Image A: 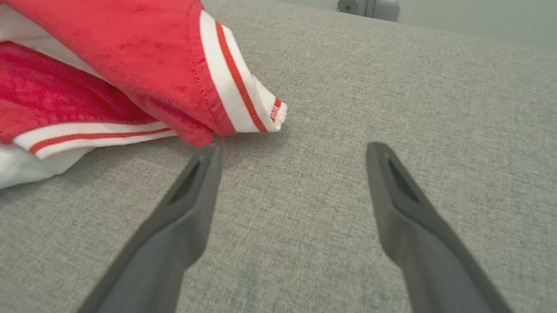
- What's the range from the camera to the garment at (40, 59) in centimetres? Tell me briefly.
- Roughly 17.7cm.
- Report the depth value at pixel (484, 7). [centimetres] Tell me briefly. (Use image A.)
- Somewhere near 52.0cm.
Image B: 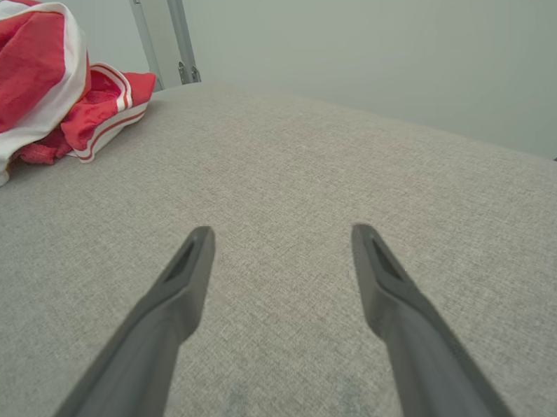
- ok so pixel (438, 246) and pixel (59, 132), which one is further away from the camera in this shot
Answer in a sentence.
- Pixel (59, 132) is the more distant one.
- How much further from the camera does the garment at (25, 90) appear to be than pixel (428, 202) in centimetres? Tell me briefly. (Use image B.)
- by 6.1cm
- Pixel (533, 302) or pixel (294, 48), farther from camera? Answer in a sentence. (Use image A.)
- It would be pixel (294, 48).
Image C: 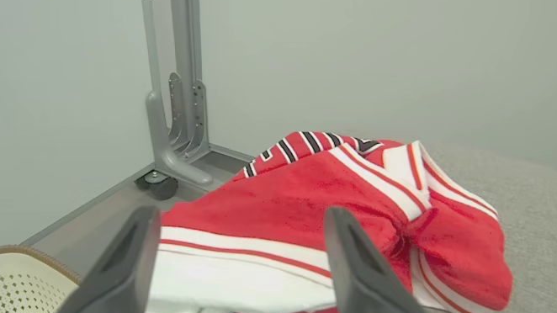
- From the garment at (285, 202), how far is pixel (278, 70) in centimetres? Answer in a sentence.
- I'd say 64.6cm.
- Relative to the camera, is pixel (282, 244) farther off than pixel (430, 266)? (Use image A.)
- yes
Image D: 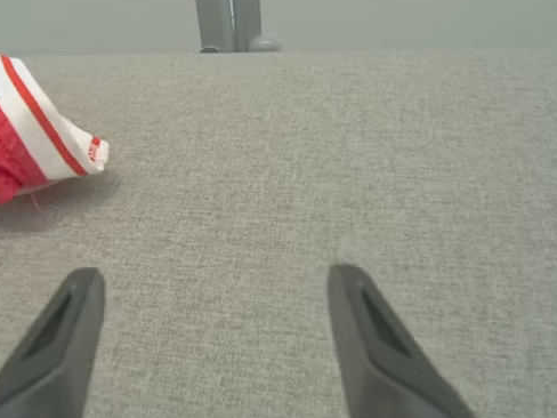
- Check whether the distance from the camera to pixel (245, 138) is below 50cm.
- yes
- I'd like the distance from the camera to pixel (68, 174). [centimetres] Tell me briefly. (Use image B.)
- Estimated at 32.4cm.
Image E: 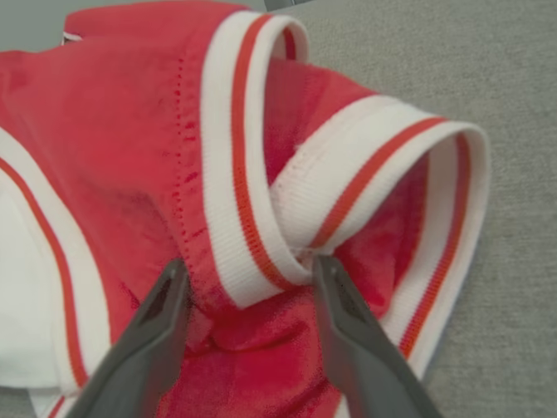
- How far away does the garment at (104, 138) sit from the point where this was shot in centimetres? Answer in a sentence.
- The camera is 11.4cm from the garment at (104, 138).
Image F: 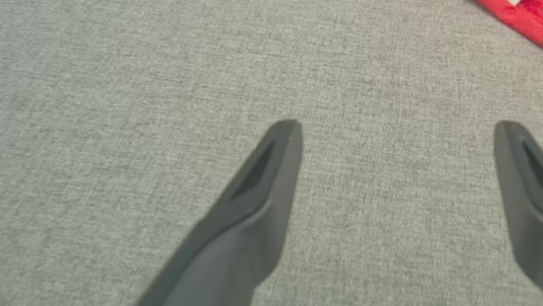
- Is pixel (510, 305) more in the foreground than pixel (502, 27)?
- yes
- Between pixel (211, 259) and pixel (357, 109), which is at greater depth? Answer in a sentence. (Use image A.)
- Pixel (357, 109) is farther.
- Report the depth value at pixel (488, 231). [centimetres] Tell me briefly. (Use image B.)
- Approximately 21.3cm.
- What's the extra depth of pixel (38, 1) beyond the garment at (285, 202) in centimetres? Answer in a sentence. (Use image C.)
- It's 34.9cm farther away.
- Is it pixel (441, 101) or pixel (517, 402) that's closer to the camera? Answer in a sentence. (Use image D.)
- It looks like pixel (517, 402) is nearer.
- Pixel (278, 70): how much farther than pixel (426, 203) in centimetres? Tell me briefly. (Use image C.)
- Around 61.5cm, I think.
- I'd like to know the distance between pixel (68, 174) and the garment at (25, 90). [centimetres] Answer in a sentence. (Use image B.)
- I'd say 8.3cm.
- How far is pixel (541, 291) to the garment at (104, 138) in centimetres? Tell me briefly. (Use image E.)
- About 12.4cm, straight-line.
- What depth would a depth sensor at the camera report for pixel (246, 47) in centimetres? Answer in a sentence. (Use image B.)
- Its depth is about 88.2cm.
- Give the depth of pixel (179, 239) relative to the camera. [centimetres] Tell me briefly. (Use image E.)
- Maybe 9.6cm.
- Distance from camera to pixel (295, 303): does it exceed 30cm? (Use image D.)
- no
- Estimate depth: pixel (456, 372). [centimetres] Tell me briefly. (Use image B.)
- 6.4cm, roughly.
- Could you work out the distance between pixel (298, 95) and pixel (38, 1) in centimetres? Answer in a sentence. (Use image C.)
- They're about 49.4cm apart.
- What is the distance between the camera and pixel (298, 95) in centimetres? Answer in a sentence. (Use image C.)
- I'd estimate 86.5cm.
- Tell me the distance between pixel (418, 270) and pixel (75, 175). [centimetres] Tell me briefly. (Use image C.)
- Somewhere around 67.0cm.
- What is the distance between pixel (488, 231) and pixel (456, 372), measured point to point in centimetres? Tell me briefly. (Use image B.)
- 17.7cm or so.
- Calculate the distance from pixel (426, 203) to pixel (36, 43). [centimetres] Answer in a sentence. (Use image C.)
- That's roughly 61.9cm.
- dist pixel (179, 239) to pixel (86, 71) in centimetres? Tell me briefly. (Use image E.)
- roughly 6.5cm
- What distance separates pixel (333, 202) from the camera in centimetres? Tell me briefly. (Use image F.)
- About 16.5cm.
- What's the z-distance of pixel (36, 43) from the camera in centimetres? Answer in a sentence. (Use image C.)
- It's 61.0cm away.
